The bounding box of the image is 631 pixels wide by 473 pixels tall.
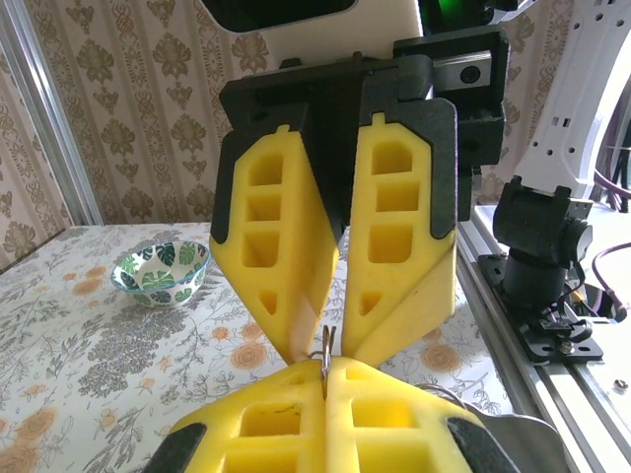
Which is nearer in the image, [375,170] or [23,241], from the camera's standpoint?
[375,170]

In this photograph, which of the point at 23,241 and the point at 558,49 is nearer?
the point at 558,49

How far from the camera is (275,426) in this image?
7.3 cm

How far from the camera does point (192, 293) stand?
0.50 m

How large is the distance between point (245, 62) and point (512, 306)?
0.55 meters

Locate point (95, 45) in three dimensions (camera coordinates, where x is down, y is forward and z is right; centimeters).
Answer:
(-33.1, 65.6, -38.6)

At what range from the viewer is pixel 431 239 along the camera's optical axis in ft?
0.29

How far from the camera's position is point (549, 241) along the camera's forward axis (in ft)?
1.23

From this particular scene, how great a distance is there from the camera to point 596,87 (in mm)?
339

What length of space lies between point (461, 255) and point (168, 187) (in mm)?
569

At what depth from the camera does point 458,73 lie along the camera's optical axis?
12.0 cm

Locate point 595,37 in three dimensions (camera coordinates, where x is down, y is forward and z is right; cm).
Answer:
(-17.6, 33.7, 24.5)

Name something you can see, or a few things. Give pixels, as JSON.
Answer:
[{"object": "keyring", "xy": [326, 345]}]

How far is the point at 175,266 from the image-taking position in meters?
0.55

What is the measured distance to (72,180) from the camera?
2.470ft

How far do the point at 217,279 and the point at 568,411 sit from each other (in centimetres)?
43.8

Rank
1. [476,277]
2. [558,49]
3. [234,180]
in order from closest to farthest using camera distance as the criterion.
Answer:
[234,180]
[476,277]
[558,49]

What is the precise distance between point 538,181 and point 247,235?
370 mm
